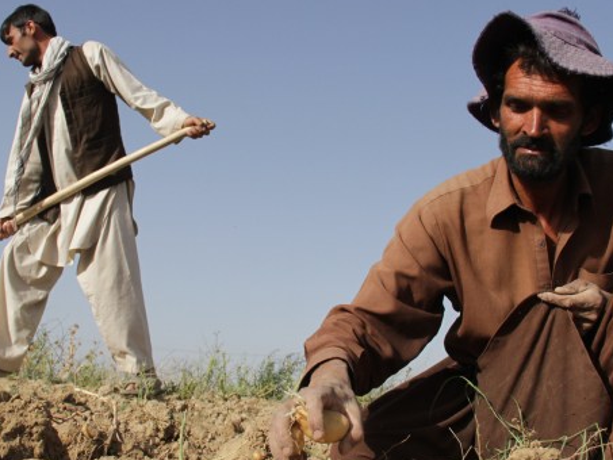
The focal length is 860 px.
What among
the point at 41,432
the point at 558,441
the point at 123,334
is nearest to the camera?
the point at 41,432

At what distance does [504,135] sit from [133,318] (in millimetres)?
2781

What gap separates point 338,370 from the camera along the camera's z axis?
104 inches

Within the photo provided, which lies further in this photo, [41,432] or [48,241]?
[48,241]

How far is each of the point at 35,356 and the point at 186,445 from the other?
3169mm

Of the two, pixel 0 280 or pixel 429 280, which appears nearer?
pixel 429 280

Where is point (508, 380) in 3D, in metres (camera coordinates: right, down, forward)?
(0.73, 0.55, 3.08)

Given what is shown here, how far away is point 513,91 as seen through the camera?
3229 millimetres

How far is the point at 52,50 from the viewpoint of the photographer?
220 inches

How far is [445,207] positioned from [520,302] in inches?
18.3

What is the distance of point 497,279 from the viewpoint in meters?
3.21

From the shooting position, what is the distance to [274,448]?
2338 millimetres

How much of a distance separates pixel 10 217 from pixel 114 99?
103 centimetres

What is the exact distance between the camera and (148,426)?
280 cm

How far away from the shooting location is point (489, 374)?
317cm

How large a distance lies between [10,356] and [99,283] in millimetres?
834

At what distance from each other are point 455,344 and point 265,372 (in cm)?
251

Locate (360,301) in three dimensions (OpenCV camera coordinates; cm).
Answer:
(20, 26, 310)

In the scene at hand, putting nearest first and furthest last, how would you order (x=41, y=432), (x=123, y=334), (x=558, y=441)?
(x=41, y=432)
(x=558, y=441)
(x=123, y=334)

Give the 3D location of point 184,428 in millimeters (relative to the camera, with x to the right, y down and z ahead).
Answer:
(-394, 641, 2761)

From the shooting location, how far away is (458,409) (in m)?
3.32

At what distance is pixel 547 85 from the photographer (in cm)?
317

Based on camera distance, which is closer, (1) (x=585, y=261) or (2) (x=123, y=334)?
(1) (x=585, y=261)
